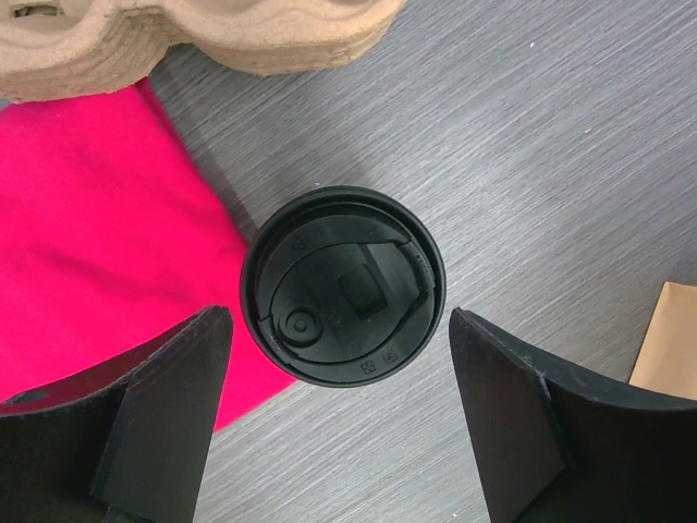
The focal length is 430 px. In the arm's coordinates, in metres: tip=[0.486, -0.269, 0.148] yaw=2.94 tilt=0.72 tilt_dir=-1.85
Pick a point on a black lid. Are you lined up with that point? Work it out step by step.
Black lid: at (342, 286)
Going straight down, the gripper lands at: (337, 301)
Gap right in the image ≈ 0.002 m
Gap up in the image ≈ 0.006 m
Image right, in the arm's axes = (cos(yaw), sin(yaw)) = (cos(2.94), sin(2.94)) = (-0.980, 0.200)
Image up, in the arm's axes = (-sin(yaw), cos(yaw)) = (-0.200, -0.980)
Move = gap right × image right + gap up × image up = 0.002 × (-0.980, 0.200) + 0.006 × (-0.200, -0.980) = (-0.003, -0.005) m
Goal = tip + move = (0.486, -0.269) + (-0.003, -0.005) = (0.483, -0.274) m
Length of the move = √((-0.003)² + (-0.005)²) = 0.006 m
Lined up (within 0.02 m)? 0.006 < 0.02, so yes
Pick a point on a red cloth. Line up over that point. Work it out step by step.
Red cloth: at (87, 217)
Going straight down, the gripper lands at: (337, 301)
Gap right in the image ≈ -0.133 m
Gap up in the image ≈ 0.030 m
Image right, in the arm's axes = (cos(yaw), sin(yaw)) = (cos(2.94), sin(2.94)) = (-0.980, 0.200)
Image up, in the arm's axes = (-sin(yaw), cos(yaw)) = (-0.200, -0.980)
Move = gap right × image right + gap up × image up = -0.133 × (-0.980, 0.200) + 0.030 × (-0.200, -0.980) = (0.124, -0.056) m
Goal = tip + move = (0.486, -0.269) + (0.124, -0.056) = (0.610, -0.325) m
Length of the move = √(0.124² + (-0.056)²) = 0.136 m
Lined up before moving (within 0.02 m)? 0.136 ≥ 0.02, so no
